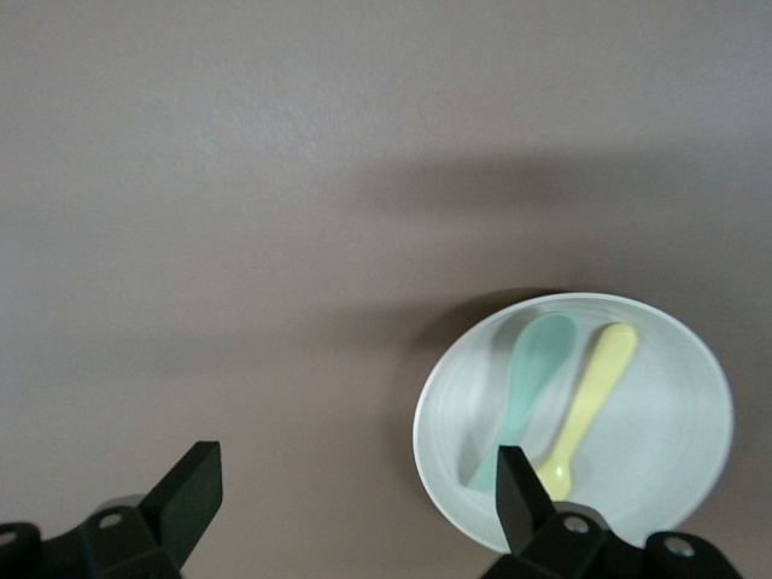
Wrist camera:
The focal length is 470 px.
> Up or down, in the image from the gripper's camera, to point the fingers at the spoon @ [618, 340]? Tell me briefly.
Should be up.
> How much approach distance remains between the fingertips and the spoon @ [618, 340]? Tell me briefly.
Approx. 13.3 cm.
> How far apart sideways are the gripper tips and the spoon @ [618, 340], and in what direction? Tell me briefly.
15.5 cm to the right, approximately.
